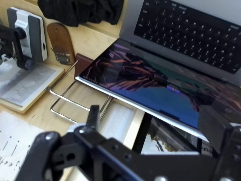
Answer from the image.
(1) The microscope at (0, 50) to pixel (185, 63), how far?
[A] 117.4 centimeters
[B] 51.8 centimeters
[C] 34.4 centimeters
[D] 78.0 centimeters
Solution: B
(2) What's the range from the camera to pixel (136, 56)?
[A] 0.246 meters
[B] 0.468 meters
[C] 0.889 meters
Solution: B
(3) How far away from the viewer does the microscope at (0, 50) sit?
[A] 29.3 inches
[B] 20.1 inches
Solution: B
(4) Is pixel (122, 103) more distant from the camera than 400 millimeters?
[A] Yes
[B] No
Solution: A
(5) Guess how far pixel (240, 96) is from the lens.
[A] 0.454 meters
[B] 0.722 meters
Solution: A
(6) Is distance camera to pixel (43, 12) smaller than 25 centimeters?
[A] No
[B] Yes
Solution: A
